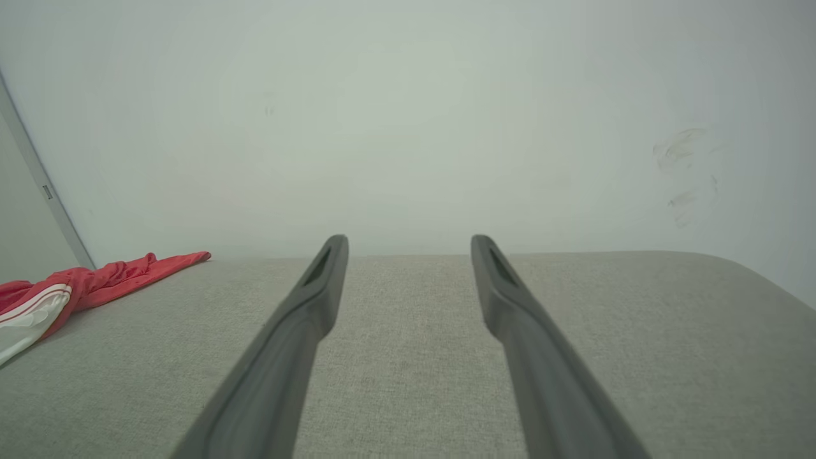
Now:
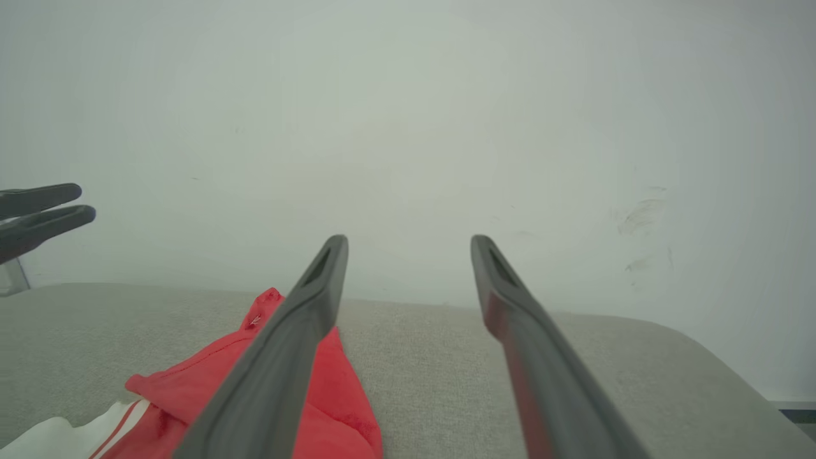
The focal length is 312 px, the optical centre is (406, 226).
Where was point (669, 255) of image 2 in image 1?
[713, 186]
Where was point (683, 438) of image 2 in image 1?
[733, 348]
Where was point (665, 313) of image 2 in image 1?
[712, 247]
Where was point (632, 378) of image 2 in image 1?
[678, 300]
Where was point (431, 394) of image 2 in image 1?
[479, 323]
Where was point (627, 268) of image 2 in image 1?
[669, 203]
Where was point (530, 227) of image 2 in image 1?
[563, 170]
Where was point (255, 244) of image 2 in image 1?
[296, 215]
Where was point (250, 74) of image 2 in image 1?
[272, 49]
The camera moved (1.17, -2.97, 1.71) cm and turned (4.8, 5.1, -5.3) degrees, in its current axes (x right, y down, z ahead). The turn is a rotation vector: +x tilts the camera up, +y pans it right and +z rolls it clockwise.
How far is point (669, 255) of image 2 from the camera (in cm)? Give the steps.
In image 1: (713, 186)
Lens distortion: too large to triangulate
Depth by eye ≈ 55.2 cm
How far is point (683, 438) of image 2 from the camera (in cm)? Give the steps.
In image 1: (733, 348)
Lens distortion: too large to triangulate
Depth by eye ≈ 25.3 cm
